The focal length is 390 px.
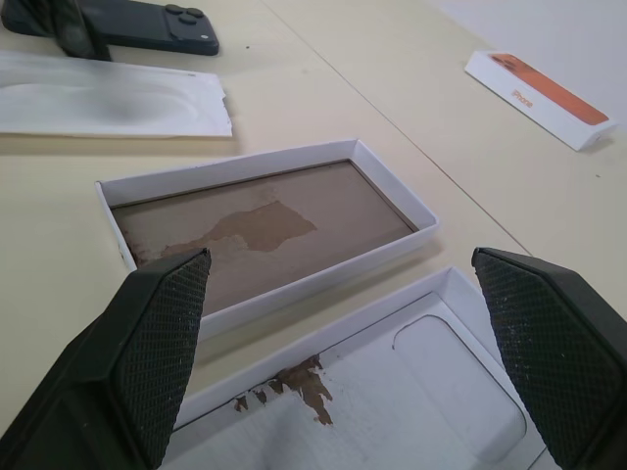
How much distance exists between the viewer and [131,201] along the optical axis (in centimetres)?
21.4

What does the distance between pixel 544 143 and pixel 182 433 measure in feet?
1.54

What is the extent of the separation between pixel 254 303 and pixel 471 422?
119 mm

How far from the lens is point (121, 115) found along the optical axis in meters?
0.27

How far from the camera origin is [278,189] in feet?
0.85

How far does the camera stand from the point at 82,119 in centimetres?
25.3

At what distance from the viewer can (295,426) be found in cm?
16.1

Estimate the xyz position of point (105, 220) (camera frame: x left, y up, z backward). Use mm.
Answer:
(108, 7, -204)

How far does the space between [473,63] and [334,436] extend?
1.656ft

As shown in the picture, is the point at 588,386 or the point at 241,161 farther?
the point at 241,161

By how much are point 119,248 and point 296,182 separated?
124 millimetres

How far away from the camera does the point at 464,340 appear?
215mm

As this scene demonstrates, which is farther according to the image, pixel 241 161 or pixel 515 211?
pixel 515 211

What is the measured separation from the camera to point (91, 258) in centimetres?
18.6

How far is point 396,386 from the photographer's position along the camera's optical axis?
7.31 inches

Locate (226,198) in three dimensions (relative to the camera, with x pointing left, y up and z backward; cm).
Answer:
(5.1, 2.2, -24.0)

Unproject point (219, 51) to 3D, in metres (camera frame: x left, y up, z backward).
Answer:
(0.088, 0.182, -0.382)

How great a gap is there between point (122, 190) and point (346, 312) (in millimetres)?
137

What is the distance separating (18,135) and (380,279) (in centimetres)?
23.4

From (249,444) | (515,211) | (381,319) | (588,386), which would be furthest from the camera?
(515,211)

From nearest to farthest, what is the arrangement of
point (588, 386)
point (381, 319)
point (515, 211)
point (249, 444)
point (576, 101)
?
point (588, 386)
point (249, 444)
point (381, 319)
point (515, 211)
point (576, 101)

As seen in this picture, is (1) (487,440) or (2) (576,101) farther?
(2) (576,101)

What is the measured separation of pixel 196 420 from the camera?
0.500 feet
